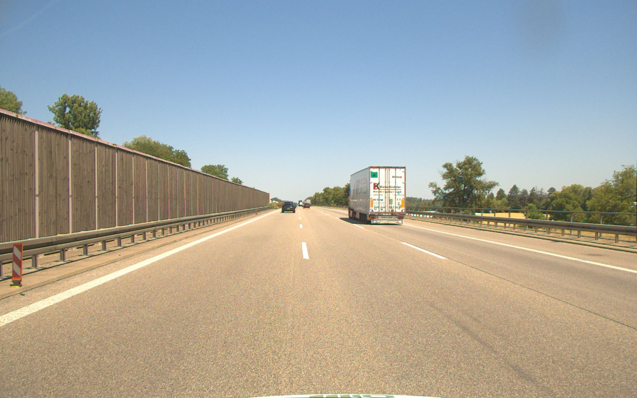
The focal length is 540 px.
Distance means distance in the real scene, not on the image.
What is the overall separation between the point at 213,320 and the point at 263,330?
2.89 ft

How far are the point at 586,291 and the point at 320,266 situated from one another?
5710 mm

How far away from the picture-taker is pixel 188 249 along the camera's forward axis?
1685 centimetres

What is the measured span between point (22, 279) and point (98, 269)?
117 inches

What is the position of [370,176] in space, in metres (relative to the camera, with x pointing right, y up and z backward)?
(3.27, 1.31, -37.70)

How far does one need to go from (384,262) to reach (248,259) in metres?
3.51

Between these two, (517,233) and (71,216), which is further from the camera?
(517,233)

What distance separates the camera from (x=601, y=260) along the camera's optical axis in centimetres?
1464

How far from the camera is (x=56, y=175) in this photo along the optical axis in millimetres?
14603

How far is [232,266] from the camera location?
12.4m

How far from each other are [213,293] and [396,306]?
3036 millimetres

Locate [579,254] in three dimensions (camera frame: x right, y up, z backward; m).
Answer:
(7.66, -1.69, -16.04)

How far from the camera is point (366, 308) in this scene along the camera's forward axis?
7770 millimetres

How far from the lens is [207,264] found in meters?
12.8

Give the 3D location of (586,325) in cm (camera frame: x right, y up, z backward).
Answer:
(327, -154, -666)

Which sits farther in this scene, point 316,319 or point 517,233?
point 517,233

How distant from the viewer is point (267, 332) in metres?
6.26

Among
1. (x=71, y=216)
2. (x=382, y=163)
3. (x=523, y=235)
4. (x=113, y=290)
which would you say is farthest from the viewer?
(x=382, y=163)

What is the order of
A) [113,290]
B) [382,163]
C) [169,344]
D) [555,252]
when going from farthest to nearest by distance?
1. [382,163]
2. [555,252]
3. [113,290]
4. [169,344]

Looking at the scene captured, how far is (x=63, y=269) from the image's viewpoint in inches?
437

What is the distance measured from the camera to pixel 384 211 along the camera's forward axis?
121ft

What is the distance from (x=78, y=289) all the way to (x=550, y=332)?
24.4 feet

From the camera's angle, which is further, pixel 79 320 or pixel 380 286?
pixel 380 286
